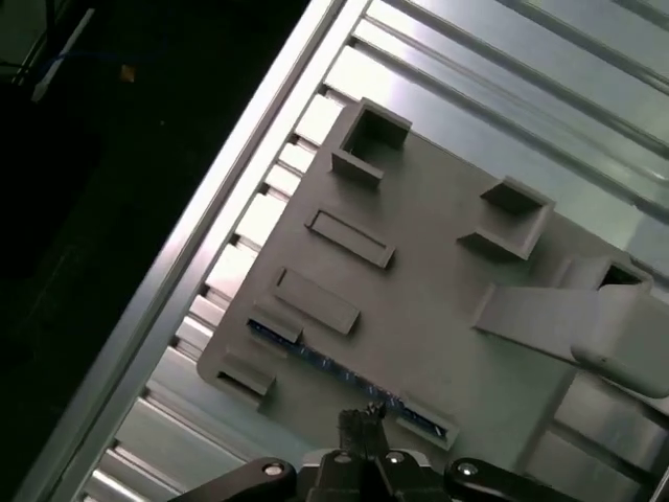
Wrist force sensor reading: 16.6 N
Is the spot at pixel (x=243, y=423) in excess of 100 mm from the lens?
yes

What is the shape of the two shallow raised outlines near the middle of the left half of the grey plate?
Elongated rectangles

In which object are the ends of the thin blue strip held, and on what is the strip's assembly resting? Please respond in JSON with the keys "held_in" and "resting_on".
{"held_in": "slotted grey holders", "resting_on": "ridged metal surface"}

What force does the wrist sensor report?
The wrist sensor reports a force of 16.6 N.

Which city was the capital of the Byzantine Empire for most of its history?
Constantinople

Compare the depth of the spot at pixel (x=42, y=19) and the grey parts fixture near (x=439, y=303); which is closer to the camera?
the grey parts fixture near (x=439, y=303)

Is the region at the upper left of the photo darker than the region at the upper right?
Yes, it is darker.

